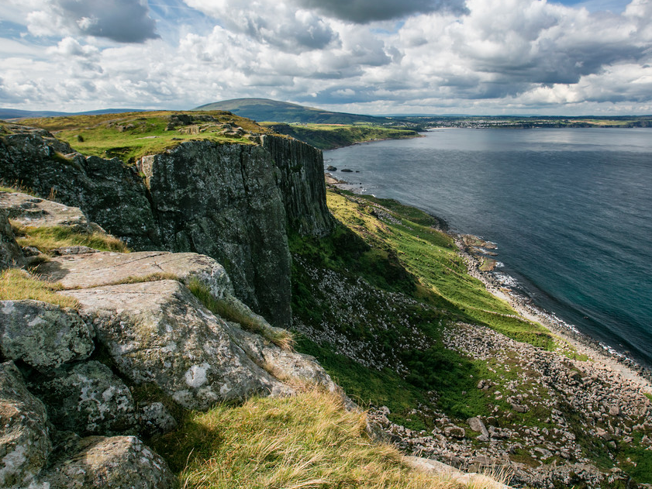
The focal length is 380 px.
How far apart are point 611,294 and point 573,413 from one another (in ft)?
123

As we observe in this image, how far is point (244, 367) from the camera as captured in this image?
845cm

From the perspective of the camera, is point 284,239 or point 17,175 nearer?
point 17,175

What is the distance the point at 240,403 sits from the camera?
781 cm

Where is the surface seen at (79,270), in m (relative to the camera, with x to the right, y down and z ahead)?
(-6.71, 0.71, 10.98)

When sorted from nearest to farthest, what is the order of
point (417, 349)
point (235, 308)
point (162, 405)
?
point (162, 405), point (235, 308), point (417, 349)

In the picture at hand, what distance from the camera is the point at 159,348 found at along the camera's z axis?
24.9 feet

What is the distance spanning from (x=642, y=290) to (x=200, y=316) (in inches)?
2959

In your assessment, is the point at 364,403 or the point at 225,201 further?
the point at 225,201

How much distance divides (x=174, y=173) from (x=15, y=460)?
2417 cm

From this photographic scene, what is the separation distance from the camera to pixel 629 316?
53960 millimetres

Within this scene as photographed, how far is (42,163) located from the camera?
22.1 metres

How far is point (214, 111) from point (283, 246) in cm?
3853

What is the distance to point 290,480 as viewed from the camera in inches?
248

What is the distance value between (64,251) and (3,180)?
1168 centimetres

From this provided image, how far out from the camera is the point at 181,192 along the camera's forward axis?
27.4m

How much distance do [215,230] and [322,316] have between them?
15.3m

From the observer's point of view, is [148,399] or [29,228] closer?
[148,399]

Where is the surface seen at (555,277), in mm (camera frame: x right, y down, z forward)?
(42477, 6122, 67395)

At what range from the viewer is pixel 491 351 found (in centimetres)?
4086

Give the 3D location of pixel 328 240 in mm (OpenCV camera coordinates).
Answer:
(558, -600, 55632)

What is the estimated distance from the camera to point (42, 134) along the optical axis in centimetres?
2392

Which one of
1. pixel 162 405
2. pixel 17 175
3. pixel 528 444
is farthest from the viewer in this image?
pixel 528 444
